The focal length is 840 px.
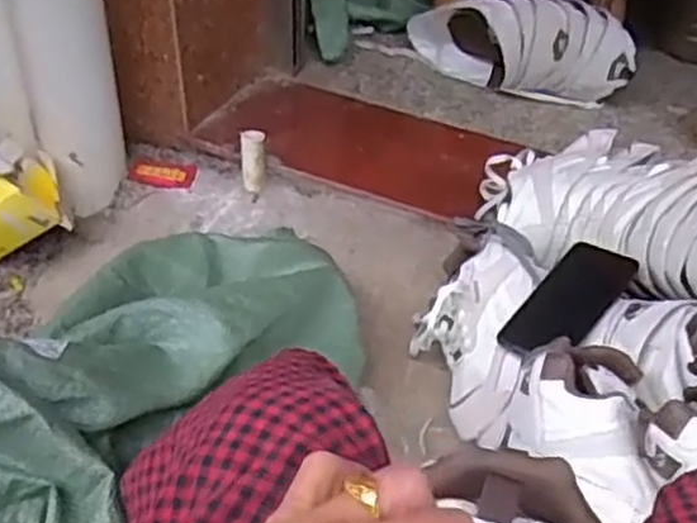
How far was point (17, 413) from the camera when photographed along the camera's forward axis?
1.679 ft

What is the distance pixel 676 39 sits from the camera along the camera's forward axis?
141.5cm

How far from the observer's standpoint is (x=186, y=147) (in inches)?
47.82

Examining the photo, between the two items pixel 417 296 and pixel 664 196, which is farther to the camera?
pixel 417 296

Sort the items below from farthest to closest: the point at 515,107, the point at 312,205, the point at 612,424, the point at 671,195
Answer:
the point at 515,107
the point at 312,205
the point at 671,195
the point at 612,424

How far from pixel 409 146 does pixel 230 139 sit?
0.846 feet

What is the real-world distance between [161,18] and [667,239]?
0.680 m

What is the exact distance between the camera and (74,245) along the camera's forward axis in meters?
1.150

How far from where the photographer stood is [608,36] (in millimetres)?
1221

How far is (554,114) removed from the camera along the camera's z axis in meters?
1.253

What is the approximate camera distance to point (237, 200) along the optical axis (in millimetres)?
1144

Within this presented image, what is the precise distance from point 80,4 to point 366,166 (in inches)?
16.59

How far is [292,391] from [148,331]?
1.056ft

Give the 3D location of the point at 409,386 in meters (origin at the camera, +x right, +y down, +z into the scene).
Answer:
(0.068, 0.140, 0.925)

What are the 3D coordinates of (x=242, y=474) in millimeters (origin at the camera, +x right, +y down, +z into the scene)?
(-48, 97, 376)

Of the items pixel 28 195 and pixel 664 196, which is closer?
pixel 664 196

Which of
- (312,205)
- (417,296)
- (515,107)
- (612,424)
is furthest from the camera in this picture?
(515,107)

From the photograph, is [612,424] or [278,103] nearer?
[612,424]

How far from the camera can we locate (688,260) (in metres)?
0.814

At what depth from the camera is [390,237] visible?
1067 mm

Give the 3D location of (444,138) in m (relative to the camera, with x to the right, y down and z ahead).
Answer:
(0.139, -0.177, 1.235)

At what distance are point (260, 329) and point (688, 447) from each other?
1.153 ft

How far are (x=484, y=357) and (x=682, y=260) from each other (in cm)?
21.4
